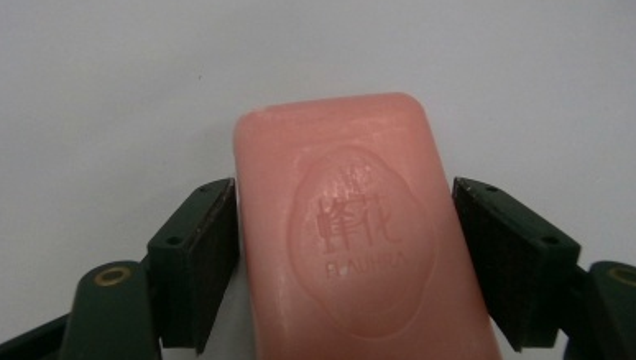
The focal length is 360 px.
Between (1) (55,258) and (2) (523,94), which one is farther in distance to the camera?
(2) (523,94)

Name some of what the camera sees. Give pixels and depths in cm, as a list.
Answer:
- soap (364, 240): 7.2 cm

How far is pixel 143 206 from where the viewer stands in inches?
4.28

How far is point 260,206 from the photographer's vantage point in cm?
7.4

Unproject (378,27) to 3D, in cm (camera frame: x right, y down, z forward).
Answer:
(2.4, -6.0, 14.0)

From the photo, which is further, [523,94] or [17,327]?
[523,94]

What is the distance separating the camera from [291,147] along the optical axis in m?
0.078

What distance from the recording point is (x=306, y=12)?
140 mm

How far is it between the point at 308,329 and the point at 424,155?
47mm

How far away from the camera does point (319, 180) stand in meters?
0.075

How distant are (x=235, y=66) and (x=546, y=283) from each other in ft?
0.370

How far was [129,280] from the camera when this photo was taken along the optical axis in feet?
0.202

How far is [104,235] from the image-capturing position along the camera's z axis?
105 mm

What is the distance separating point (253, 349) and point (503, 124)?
0.111m

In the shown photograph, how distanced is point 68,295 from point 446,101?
0.136 meters

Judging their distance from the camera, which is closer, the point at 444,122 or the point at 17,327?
the point at 17,327

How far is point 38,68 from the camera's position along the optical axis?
12.3 centimetres

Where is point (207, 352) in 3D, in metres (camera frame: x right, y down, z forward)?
(-0.027, 0.042, 0.086)
